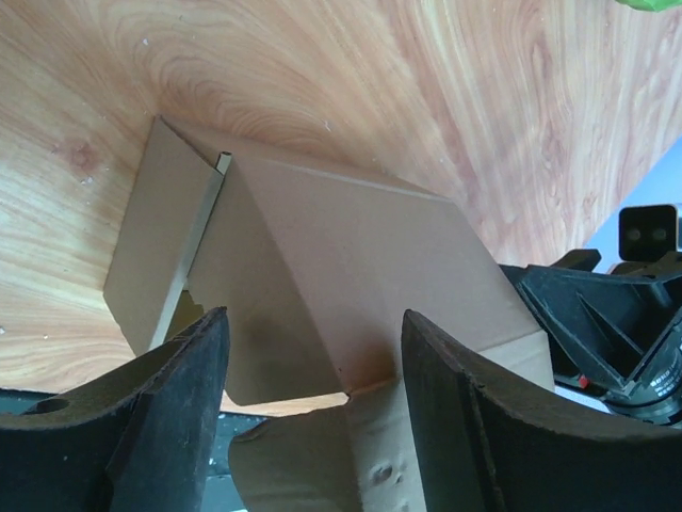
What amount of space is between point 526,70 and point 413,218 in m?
0.21

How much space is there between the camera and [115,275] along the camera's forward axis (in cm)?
20.4

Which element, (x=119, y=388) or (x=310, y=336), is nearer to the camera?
(x=119, y=388)

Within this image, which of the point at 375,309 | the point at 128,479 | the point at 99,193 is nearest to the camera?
the point at 128,479

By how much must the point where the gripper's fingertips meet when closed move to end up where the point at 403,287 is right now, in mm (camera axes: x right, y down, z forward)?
(32, -7, 28)

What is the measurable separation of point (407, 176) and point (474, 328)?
0.16m

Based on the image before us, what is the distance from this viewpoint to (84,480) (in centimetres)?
5.5

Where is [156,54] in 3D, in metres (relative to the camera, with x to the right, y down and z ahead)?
(-0.070, -0.076, 0.171)

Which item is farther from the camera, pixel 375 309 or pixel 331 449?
pixel 375 309

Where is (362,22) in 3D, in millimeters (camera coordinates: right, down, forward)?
(10, -115, 228)

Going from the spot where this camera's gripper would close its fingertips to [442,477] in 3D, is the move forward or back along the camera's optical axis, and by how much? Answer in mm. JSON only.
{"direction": "back", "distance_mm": 52}

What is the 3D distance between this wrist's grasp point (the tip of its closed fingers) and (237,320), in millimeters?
27

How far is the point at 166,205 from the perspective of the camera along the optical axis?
177mm

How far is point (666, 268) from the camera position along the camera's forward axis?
0.898 feet

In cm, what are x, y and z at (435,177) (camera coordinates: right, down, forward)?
(7.2, -6.0, 35.7)

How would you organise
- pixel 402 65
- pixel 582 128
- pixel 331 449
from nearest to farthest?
pixel 331 449
pixel 402 65
pixel 582 128

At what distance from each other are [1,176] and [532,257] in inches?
24.44

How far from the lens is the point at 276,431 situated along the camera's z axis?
0.13 m

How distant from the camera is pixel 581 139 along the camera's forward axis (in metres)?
0.51

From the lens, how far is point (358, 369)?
0.432 ft

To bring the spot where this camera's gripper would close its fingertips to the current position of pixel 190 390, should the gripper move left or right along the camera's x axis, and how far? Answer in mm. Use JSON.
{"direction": "left", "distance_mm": 24}

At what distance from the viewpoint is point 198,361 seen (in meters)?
0.10

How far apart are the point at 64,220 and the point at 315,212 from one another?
10.5 cm

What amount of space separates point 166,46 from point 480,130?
256 mm

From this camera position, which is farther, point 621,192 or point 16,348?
point 621,192

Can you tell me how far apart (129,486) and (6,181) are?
0.472 ft

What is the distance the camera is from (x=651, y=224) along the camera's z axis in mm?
332
